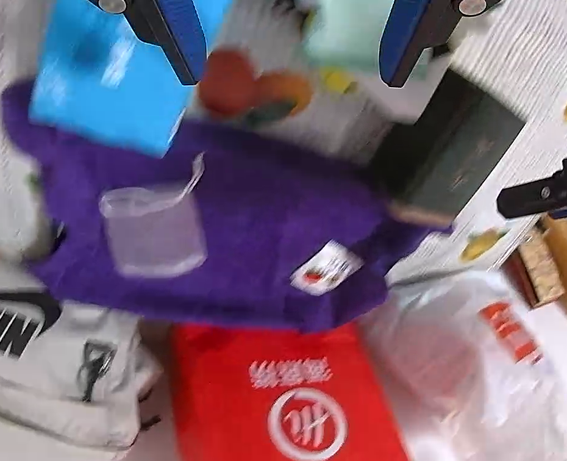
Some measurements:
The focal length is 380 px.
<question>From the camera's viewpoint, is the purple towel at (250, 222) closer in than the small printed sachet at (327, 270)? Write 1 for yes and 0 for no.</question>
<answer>1</answer>
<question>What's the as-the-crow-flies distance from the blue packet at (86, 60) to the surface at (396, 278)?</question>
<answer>0.442m</answer>
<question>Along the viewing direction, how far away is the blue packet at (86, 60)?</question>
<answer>0.154m</answer>
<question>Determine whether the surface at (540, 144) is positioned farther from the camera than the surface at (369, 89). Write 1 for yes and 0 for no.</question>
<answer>1</answer>
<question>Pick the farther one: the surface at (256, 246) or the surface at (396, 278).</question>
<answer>the surface at (396, 278)</answer>
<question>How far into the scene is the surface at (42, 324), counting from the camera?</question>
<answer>0.296m</answer>
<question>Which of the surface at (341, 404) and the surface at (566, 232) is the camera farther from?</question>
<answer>the surface at (566, 232)</answer>
